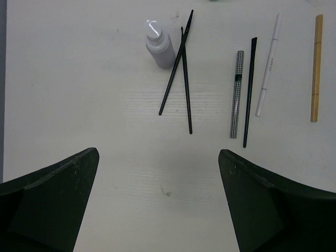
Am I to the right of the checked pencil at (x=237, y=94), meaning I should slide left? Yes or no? no
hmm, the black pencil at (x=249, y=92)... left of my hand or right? right
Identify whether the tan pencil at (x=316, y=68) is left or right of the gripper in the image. right
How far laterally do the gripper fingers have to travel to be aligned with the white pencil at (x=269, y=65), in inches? 6.1 inches right
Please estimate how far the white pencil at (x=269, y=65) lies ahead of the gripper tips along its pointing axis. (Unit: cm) 17.9 centimeters
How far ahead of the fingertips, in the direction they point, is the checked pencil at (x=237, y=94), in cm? 14.7 centimeters
